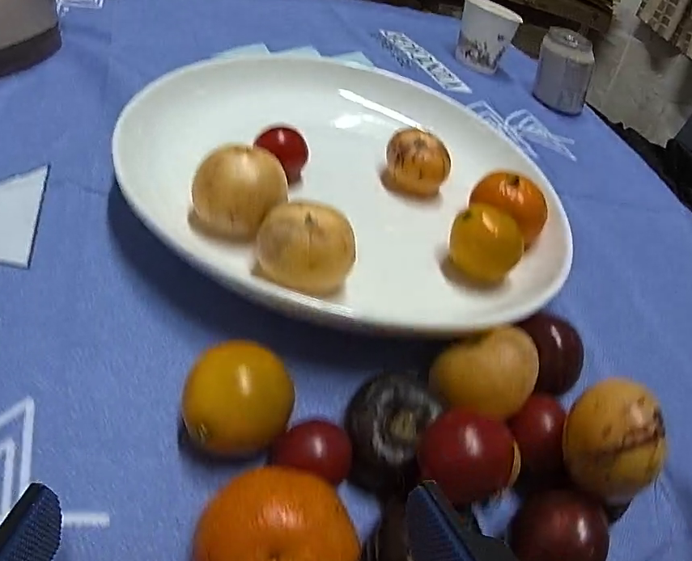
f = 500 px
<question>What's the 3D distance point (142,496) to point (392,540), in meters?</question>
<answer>~0.084 m</answer>
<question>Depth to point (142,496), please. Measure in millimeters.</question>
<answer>~144 mm</answer>
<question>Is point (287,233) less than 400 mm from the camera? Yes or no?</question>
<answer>Yes</answer>
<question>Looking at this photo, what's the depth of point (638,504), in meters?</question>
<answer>~0.192 m</answer>
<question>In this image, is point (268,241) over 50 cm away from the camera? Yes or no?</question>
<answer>No</answer>
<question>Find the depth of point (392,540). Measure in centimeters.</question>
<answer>~13.8 cm</answer>
